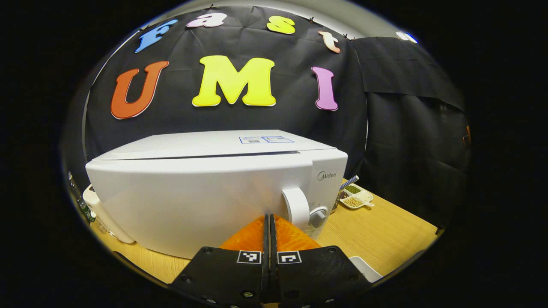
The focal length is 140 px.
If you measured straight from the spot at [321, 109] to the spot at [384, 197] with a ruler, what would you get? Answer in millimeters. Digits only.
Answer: 905
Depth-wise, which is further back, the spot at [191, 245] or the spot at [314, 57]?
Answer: spot at [314, 57]
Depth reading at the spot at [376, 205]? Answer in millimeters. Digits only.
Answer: 355
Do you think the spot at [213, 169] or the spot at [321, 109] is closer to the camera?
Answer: spot at [213, 169]
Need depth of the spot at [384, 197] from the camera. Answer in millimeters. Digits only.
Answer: 761
